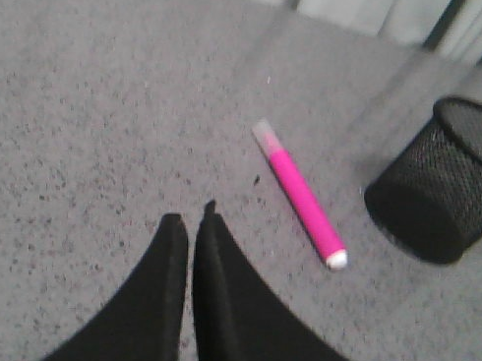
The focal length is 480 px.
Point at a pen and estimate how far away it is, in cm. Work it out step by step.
Position in the image: (302, 197)
Endpoints: (289, 200), (310, 189)
Apparent span = sqrt((310 - 289)^2 + (200 - 189)^2) = 24 px
Physical span: about 1.7 cm
Distance = focal length * physical span / apparent span = 480 * 1.7 / 24 = 34.0 cm
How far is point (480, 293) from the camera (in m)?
0.346
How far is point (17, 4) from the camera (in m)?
0.427
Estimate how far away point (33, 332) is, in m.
0.225
